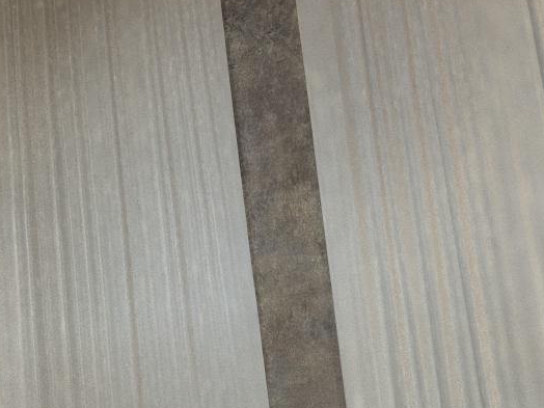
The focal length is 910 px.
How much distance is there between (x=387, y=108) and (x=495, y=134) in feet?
4.06

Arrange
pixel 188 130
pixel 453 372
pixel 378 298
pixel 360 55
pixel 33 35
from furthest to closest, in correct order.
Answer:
1. pixel 33 35
2. pixel 188 130
3. pixel 360 55
4. pixel 378 298
5. pixel 453 372

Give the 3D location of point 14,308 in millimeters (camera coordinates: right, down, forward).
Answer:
(-3252, 1325, 11483)

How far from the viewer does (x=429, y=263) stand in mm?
9402

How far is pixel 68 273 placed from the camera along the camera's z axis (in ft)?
37.0

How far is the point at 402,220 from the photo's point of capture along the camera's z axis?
31.7ft

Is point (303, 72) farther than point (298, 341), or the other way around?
point (303, 72)

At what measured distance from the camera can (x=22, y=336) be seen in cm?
1129

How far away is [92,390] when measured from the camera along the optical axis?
10.7m

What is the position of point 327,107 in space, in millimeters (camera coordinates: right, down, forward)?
(626, -1073, 10403)

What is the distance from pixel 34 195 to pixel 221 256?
2.89 meters

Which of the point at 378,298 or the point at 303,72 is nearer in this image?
the point at 378,298

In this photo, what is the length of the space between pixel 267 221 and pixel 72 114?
10.2 ft

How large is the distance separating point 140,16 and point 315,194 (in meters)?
3.39

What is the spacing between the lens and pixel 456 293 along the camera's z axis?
30.5 feet

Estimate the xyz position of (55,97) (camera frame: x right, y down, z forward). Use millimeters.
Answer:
(-2794, -1365, 12035)

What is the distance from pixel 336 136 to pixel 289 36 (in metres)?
1.52

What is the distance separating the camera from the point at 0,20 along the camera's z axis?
12.7 m

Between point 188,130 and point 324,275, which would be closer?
point 324,275

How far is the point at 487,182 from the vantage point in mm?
9412

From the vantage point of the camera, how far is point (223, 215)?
1058cm

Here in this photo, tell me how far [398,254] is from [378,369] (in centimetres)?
123

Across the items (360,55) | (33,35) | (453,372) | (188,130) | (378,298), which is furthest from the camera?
(33,35)
